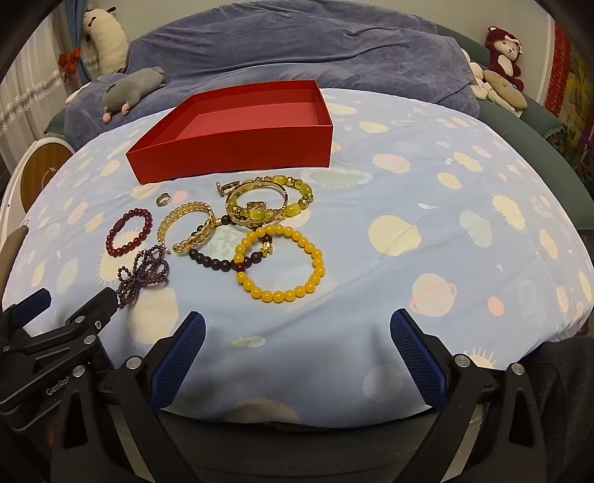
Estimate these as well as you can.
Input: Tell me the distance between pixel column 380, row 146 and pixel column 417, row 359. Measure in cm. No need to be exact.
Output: 27 cm
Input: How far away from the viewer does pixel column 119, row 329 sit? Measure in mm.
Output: 133 mm
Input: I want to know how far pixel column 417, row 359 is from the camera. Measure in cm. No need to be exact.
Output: 8 cm
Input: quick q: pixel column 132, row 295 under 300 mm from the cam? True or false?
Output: True
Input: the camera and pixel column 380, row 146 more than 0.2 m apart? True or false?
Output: True
